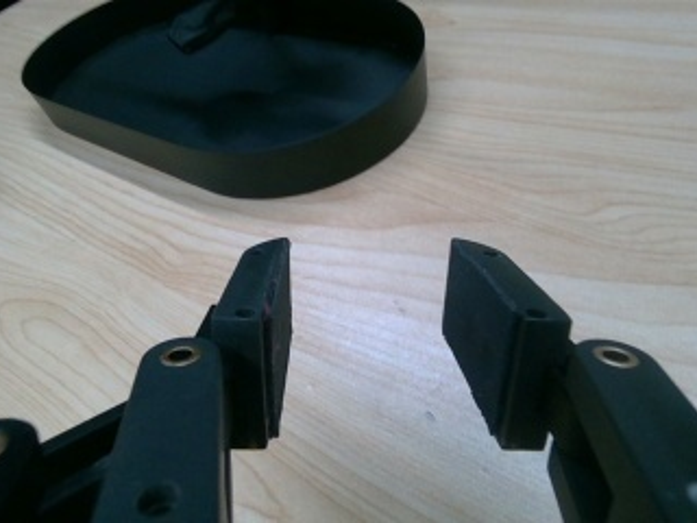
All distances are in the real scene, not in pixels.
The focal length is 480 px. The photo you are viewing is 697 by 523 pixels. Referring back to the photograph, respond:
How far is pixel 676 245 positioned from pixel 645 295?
2.6 centimetres

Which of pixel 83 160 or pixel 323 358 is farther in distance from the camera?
pixel 83 160

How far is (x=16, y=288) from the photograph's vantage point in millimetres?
222

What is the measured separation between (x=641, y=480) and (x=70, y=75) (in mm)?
431

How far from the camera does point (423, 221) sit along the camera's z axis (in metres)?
0.204

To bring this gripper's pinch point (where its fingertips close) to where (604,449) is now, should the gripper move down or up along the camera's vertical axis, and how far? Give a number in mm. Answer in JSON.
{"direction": "down", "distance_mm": 17}

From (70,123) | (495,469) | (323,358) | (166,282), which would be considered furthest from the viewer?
(70,123)

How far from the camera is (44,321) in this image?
0.675 ft

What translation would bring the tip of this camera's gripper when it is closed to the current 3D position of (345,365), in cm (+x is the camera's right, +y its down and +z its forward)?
(-0.6, 3.0, 5.6)

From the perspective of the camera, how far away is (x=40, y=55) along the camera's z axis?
0.334 m

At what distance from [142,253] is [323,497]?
142 mm

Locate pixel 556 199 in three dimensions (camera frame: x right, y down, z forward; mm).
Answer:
(86, -26, 199)

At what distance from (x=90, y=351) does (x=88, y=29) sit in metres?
0.297

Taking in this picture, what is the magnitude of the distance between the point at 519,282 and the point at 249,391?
0.050 metres

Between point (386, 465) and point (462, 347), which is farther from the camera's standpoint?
point (386, 465)

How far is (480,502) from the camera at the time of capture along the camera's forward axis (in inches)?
5.33

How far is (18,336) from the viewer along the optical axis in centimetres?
20.3

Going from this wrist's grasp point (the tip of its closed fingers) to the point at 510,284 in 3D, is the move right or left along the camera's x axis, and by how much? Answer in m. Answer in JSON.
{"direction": "right", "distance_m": 0.024}

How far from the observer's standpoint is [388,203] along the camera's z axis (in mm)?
214

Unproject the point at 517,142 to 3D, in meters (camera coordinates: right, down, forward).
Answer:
(0.079, -0.056, 0.224)

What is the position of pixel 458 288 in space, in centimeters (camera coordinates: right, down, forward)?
(2.3, 0.6, 10.0)

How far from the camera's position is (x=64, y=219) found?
0.820 ft

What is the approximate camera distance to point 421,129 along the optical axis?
243 millimetres

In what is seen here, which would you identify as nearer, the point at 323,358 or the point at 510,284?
the point at 510,284

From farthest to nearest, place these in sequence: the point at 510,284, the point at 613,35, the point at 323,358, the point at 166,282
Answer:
the point at 613,35
the point at 166,282
the point at 323,358
the point at 510,284

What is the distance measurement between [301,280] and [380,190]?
58mm

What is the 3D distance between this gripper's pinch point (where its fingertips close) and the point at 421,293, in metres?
0.073
